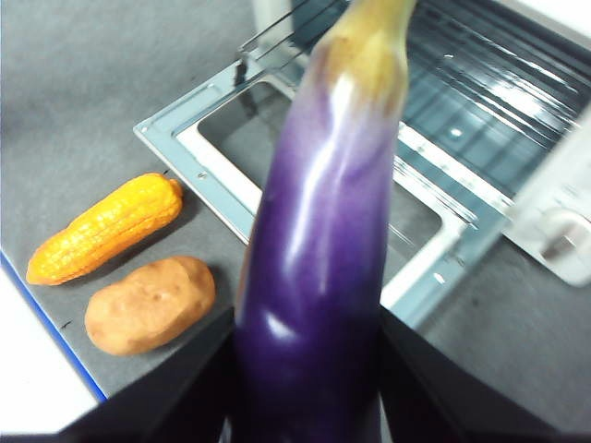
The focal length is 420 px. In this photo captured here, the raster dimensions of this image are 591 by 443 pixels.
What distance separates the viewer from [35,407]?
31.8cm

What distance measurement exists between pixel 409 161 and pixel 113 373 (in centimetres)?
30.3

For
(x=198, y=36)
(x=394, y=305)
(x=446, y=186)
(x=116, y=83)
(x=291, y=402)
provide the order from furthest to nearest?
(x=198, y=36)
(x=116, y=83)
(x=446, y=186)
(x=394, y=305)
(x=291, y=402)

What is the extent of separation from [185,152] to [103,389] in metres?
0.20

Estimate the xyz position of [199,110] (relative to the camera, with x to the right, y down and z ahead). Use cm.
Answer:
(-10.6, -11.3, 42.9)

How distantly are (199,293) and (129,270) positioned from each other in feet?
0.29

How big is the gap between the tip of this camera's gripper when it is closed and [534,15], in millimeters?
196

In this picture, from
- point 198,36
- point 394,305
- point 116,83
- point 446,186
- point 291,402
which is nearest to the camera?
point 291,402

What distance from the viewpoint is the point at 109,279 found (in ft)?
1.17

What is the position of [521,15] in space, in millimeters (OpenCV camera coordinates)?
(112, -106, 215)

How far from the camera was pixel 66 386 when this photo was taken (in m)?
0.32

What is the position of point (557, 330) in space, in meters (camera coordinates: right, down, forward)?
(0.201, 0.088, 0.330)

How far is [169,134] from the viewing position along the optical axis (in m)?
0.40

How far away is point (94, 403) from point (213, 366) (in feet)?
0.94

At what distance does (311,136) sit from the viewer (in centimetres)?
9.2

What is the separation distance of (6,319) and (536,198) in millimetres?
424

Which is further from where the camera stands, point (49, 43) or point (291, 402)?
point (49, 43)

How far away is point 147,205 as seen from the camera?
0.35m

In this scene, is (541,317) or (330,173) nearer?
(330,173)

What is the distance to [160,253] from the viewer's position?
14.39 inches

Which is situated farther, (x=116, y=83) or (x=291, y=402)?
(x=116, y=83)

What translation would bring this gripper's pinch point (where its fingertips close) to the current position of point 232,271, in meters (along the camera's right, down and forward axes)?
(-0.062, 0.015, 0.234)

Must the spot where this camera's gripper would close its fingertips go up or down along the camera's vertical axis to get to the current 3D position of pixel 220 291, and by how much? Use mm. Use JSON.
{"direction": "down", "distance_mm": 30}

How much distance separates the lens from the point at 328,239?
0.09 meters

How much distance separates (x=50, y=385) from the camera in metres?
0.33

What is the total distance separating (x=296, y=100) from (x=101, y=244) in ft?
0.95

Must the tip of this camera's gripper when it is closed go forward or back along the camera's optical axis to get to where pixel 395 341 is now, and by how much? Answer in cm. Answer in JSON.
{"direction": "back", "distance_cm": 2.7}
